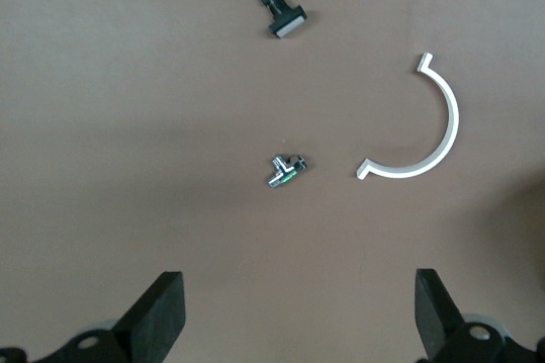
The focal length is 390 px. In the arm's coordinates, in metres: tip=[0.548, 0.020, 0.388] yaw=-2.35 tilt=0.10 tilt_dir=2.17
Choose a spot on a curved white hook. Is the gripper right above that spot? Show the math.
Curved white hook: pixel (369, 167)
Spot straight below the gripper: (324, 122)
Offset right in the picture ≈ 0.061 m
Offset up in the picture ≈ -0.062 m
Picture right, in the arm's axes = (cos(yaw), sin(yaw)) = (cos(-2.35), sin(-2.35)) = (-0.703, -0.711)
Picture up, in the arm's axes = (-sin(yaw), cos(yaw)) = (0.711, -0.703)
Move = offset right * picture right + offset up * picture up = 0.061 * (-0.703, -0.711) + (-0.062) * (0.711, -0.703) = (-0.087, 0.000) m
Target = tip + move = (0.548, 0.020) + (-0.087, 0.000) = (0.461, 0.020) m
Distance to move = sqrt((-0.087)^2 + 0.000^2) = 0.087 m
Lined up (within 0.02 m)? 0.087 >= 0.02, so no
